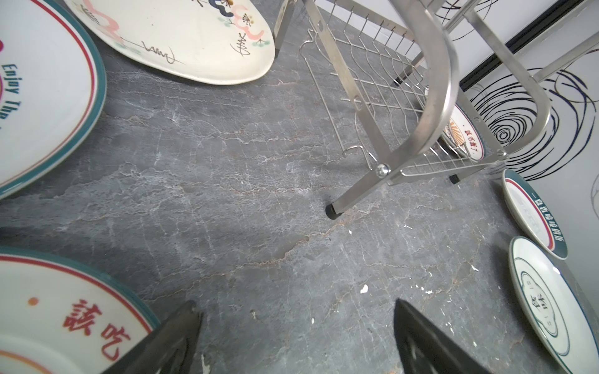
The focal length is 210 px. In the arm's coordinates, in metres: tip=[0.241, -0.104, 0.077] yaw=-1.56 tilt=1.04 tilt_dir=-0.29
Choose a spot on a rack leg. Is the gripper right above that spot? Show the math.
Rack leg: at (285, 12)
Spot straight below the gripper: (249, 312)
Offset right in the picture ≈ -0.002 m
Offset up in the picture ≈ 0.295 m
Picture right, in the arm's axes = (cos(yaw), sin(yaw)) = (cos(-1.56), sin(-1.56)) = (0.011, -1.000)
Picture up, in the arm's axes = (-sin(yaw), cos(yaw)) = (1.000, 0.011)
Move = offset right × picture right + offset up × picture up = -0.002 × (0.011, -1.000) + 0.295 × (1.000, 0.011) = (0.295, 0.005) m
Goal = tip + move = (0.241, -0.104) + (0.295, 0.005) = (0.536, -0.099) m
Length of the move = √(0.295² + 0.005²) = 0.295 m
Lined up (within 0.02 m)? 0.295 ≥ 0.02, so no
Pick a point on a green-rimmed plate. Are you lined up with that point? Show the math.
Green-rimmed plate: at (53, 75)
Spot straight below the gripper: (249, 312)
Offset right in the picture ≈ -0.160 m
Offset up in the picture ≈ 0.140 m
Picture right, in the arm's axes = (cos(yaw), sin(yaw)) = (cos(-1.56), sin(-1.56)) = (0.011, -1.000)
Picture up, in the arm's axes = (-sin(yaw), cos(yaw)) = (1.000, 0.011)
Move = offset right × picture right + offset up × picture up = -0.160 × (0.011, -1.000) + 0.140 × (1.000, 0.011) = (0.138, 0.162) m
Goal = tip + move = (0.241, -0.104) + (0.138, 0.162) = (0.379, 0.058) m
Length of the move = √(0.138² + 0.162²) = 0.213 m
Lined up (within 0.02 m)? 0.213 ≥ 0.02, so no
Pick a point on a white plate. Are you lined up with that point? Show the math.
White plate: at (206, 40)
Spot straight below the gripper: (249, 312)
Offset right in the picture ≈ -0.078 m
Offset up in the picture ≈ 0.255 m
Picture right, in the arm's axes = (cos(yaw), sin(yaw)) = (cos(-1.56), sin(-1.56)) = (0.011, -1.000)
Picture up, in the arm's axes = (-sin(yaw), cos(yaw)) = (1.000, 0.011)
Move = offset right × picture right + offset up × picture up = -0.078 × (0.011, -1.000) + 0.255 × (1.000, 0.011) = (0.254, 0.081) m
Goal = tip + move = (0.241, -0.104) + (0.254, 0.081) = (0.495, -0.023) m
Length of the move = √(0.254² + 0.081²) = 0.267 m
Lined up (within 0.02 m)? 0.267 ≥ 0.02, so no
